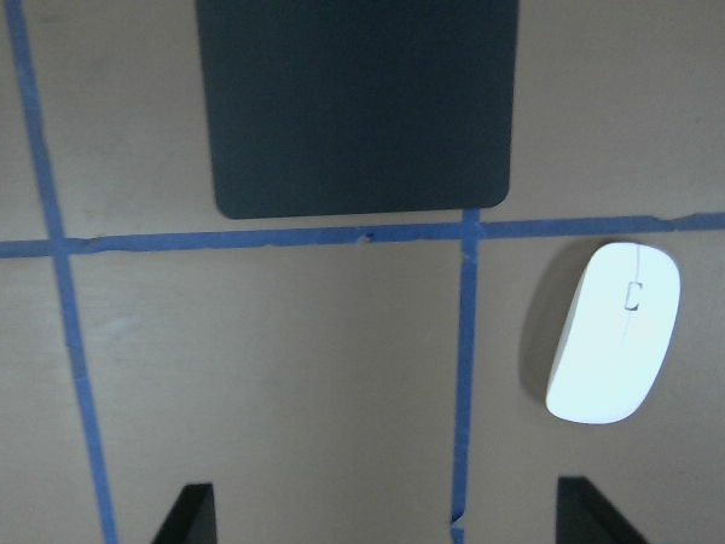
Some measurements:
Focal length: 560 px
Robot self-check: advance 0.072 meters in gripper direction; still short of the mouse? Yes or no? -> yes
How far is the mouse laterally from where the fingertips are? Round it. -> For the mouse: 0.14 meters right.
Should the arm shift up or down, in the image from its camera, to be aimed at the mouse? -> It has to go up to point at the mouse.
